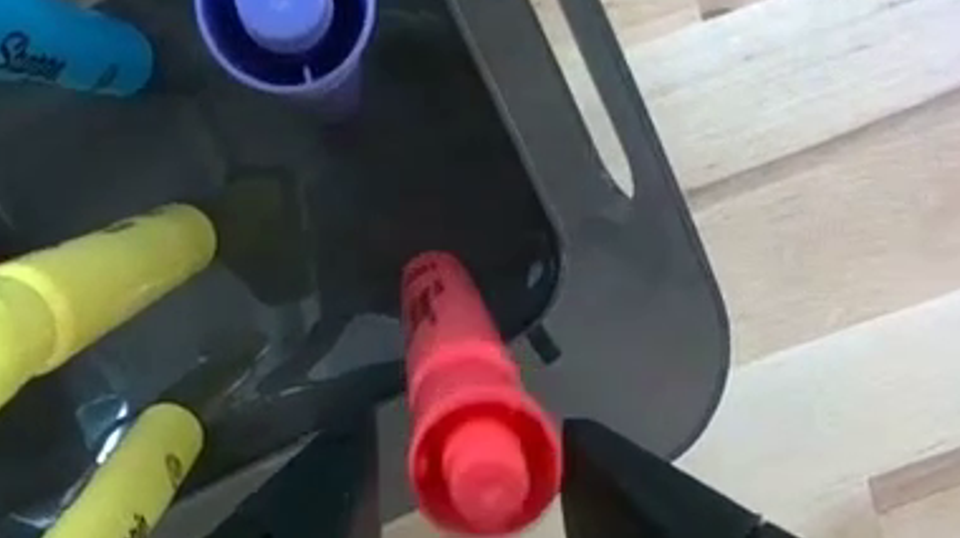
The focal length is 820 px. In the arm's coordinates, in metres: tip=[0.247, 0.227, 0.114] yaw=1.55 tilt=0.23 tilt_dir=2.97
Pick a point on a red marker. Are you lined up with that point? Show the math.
Red marker: pixel (471, 400)
Going straight down, the gripper lands at: (482, 450)
Error right in the picture ≈ -0.003 m
Error up in the picture ≈ 0.010 m
Picture right, in the arm's axes = (cos(yaw), sin(yaw)) = (cos(1.55), sin(1.55)) = (0.021, 1.000)
Picture up, in the arm's axes = (-sin(yaw), cos(yaw)) = (-1.000, 0.021)
Move = error right × picture right + error up × picture up = -0.003 × (0.021, 1.000) + 0.010 × (-1.000, 0.021) = (-0.010, -0.003) m
Goal = tip + move = (0.247, 0.227) + (-0.010, -0.003) = (0.237, 0.224) m
Length of the move = √((-0.010)² + (-0.003)²) = 0.010 m
Lined up (within 0.02 m)? 0.010 < 0.02, so yes
